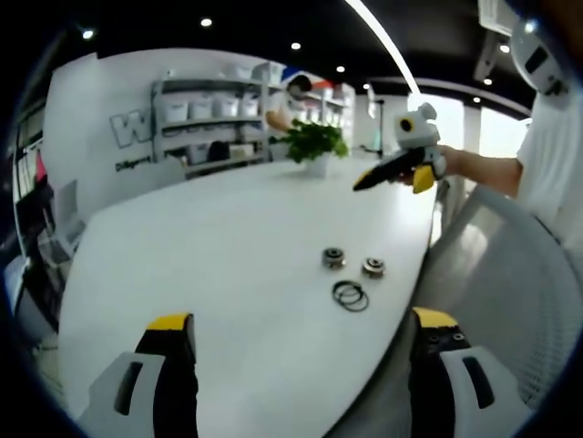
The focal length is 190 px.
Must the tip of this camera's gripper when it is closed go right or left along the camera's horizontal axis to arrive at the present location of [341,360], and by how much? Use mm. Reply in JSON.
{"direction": "right", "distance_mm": 44}

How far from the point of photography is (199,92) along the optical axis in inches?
78.84

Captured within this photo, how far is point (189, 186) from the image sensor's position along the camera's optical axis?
895 mm

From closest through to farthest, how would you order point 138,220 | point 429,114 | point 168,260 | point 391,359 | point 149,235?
1. point 391,359
2. point 429,114
3. point 168,260
4. point 149,235
5. point 138,220

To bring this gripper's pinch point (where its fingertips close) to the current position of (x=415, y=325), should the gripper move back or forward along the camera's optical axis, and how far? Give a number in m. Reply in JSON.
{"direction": "back", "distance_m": 0.030}

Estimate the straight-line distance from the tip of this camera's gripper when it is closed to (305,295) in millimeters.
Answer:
158

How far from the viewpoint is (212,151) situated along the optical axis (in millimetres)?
2154

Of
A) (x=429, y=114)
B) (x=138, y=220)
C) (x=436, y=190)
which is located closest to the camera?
(x=429, y=114)

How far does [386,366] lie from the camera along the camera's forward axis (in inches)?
6.30

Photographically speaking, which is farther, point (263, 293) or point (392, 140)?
point (392, 140)

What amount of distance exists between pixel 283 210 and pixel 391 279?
364 mm

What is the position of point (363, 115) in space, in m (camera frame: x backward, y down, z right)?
(-4.579, -3.016, 1.859)

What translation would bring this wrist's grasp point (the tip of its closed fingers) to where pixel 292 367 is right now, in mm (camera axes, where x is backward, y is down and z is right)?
(-49, 94, -8)

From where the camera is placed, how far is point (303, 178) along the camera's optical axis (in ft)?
3.070

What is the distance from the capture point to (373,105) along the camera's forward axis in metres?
1.783

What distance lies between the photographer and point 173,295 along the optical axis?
0.249 meters

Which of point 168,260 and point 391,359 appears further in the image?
point 168,260

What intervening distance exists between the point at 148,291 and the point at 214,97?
2908 millimetres

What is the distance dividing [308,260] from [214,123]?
8.209ft

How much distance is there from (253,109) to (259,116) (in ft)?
0.395

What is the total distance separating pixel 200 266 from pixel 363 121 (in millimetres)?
5595

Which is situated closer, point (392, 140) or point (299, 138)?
point (299, 138)

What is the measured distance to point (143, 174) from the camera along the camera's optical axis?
36.81 inches

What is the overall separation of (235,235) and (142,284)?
9.24 inches

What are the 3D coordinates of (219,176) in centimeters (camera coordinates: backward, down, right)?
(-106.2, -27.9, -46.4)

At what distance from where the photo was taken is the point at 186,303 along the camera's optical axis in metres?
0.238

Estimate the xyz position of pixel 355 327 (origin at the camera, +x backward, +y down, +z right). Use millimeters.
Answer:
(-211, 130, 73)
